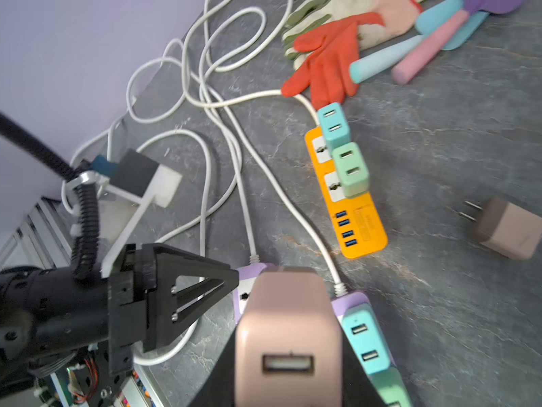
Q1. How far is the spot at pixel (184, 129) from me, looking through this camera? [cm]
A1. ~42.7 cm.

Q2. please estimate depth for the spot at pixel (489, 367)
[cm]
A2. ~20.1 cm.

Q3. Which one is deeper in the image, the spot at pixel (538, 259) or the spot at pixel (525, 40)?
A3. The spot at pixel (525, 40).

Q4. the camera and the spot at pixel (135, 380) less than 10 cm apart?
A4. No.

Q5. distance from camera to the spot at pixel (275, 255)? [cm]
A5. ~30.3 cm.

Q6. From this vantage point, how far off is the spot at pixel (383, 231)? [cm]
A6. ~23.4 cm.

